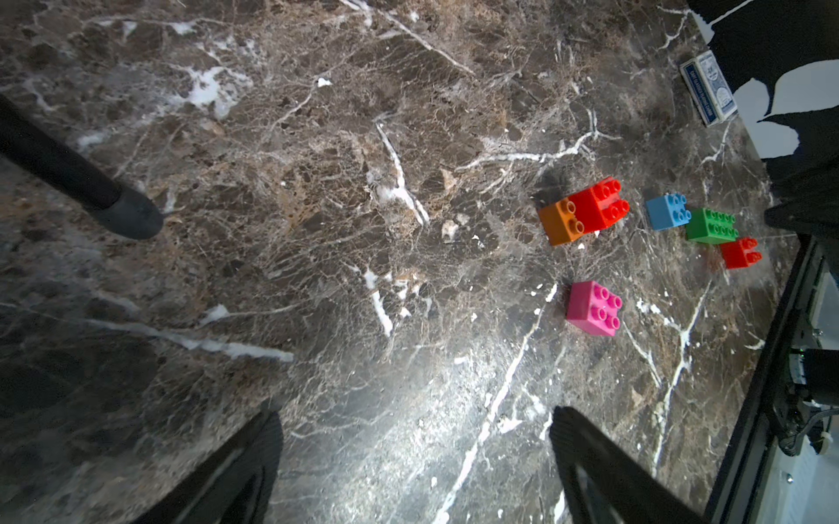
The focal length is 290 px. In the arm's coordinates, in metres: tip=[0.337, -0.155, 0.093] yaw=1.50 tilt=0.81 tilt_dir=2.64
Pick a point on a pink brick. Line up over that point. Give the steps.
Pink brick: pixel (592, 308)
Going straight down, the gripper lands at: (356, 383)
Offset right in the picture ≈ 0.179 m
Offset up in the picture ≈ 0.043 m
Picture right, in the arm's axes = (cos(yaw), sin(yaw)) = (cos(1.50), sin(1.50)) = (0.071, 0.997)
Picture up, in the arm's axes = (-sin(yaw), cos(yaw)) = (-0.997, 0.071)
Move = offset right · picture right + offset up · picture up = 0.179 · (0.071, 0.997) + 0.043 · (-0.997, 0.071) = (-0.030, 0.182) m
Target = tip + move = (0.337, -0.155) + (-0.030, 0.182) = (0.307, 0.027) m
Distance to move = √((-0.030)² + 0.182²) = 0.184 m
Lined up to begin with (within 0.02 m)? 0.184 ≥ 0.02, so no
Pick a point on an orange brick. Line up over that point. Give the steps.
Orange brick: pixel (560, 223)
Going straight down, the gripper lands at: (356, 383)
Offset right in the picture ≈ 0.156 m
Offset up in the picture ≈ 0.104 m
Picture right, in the arm's axes = (cos(yaw), sin(yaw)) = (cos(1.50), sin(1.50)) = (0.071, 0.997)
Picture up, in the arm's axes = (-sin(yaw), cos(yaw)) = (-0.997, 0.071)
Move = offset right · picture right + offset up · picture up = 0.156 · (0.071, 0.997) + 0.104 · (-0.997, 0.071) = (-0.093, 0.163) m
Target = tip + move = (0.337, -0.155) + (-0.093, 0.163) = (0.244, 0.008) m
Distance to move = √((-0.093)² + 0.163²) = 0.188 m
Lined up to begin with (within 0.02 m)? 0.188 ≥ 0.02, so no
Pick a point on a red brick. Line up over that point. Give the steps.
Red brick: pixel (598, 206)
Going straight down, the gripper lands at: (356, 383)
Offset right in the picture ≈ 0.171 m
Offset up in the picture ≈ 0.112 m
Picture right, in the arm's axes = (cos(yaw), sin(yaw)) = (cos(1.50), sin(1.50)) = (0.071, 0.997)
Picture up, in the arm's axes = (-sin(yaw), cos(yaw)) = (-0.997, 0.071)
Move = offset right · picture right + offset up · picture up = 0.171 · (0.071, 0.997) + 0.112 · (-0.997, 0.071) = (-0.100, 0.178) m
Target = tip + move = (0.337, -0.155) + (-0.100, 0.178) = (0.237, 0.023) m
Distance to move = √((-0.100)² + 0.178²) = 0.204 m
Lined up to begin with (within 0.02 m)? 0.204 ≥ 0.02, so no
